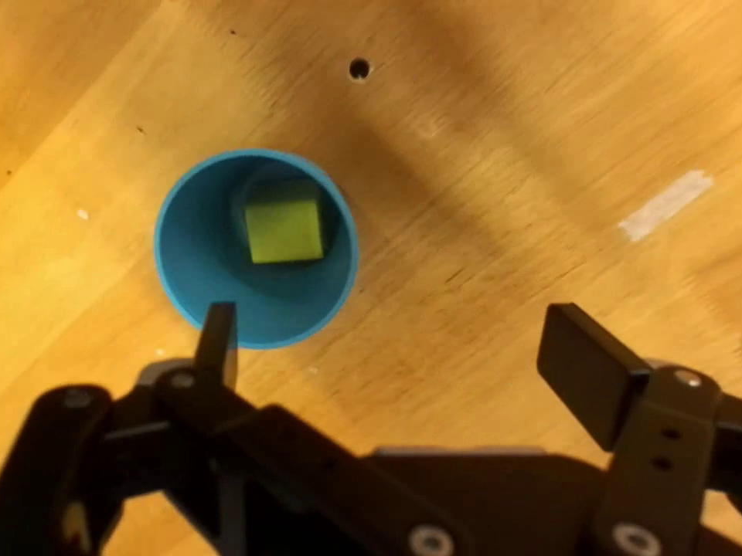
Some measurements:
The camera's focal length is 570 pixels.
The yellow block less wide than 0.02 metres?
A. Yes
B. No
B. No
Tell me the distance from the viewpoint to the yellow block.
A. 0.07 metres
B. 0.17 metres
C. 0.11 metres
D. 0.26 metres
D. 0.26 metres
